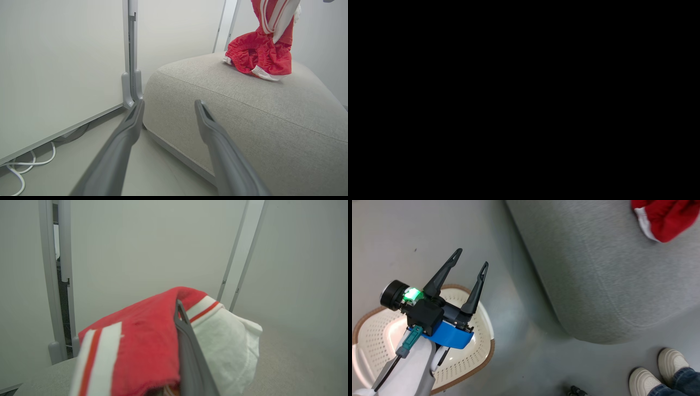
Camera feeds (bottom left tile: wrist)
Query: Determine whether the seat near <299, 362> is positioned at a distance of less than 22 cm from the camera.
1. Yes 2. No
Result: 2
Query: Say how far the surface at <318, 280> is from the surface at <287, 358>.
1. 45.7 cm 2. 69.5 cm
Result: 1
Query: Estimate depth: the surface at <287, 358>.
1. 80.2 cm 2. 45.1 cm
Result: 2
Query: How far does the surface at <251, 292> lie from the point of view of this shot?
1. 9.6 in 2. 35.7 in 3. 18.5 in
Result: 2
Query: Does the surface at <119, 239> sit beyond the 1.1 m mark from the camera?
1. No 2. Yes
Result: 1
